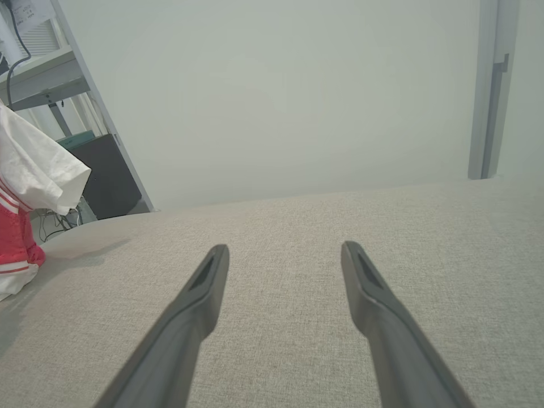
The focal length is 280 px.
From the camera's point of view, which is nearer: the spot at pixel (25,131) or the spot at pixel (516,98)? Closer: the spot at pixel (25,131)
Which one's further back, the spot at pixel (115,97) or the spot at pixel (281,389)? It would be the spot at pixel (115,97).
Nearer to camera: the spot at pixel (308,186), or the spot at pixel (51,178)? The spot at pixel (51,178), it seems.
What is the depth value of the spot at pixel (487,236)? Looks like 26.6 cm.
Compute the norm of the vector from the spot at pixel (25,131) to the spot at pixel (115,97). About 54.0 cm.
I'm wondering how far the spot at pixel (516,98) is from the spot at pixel (487,236). Estimated: 49.3 cm.
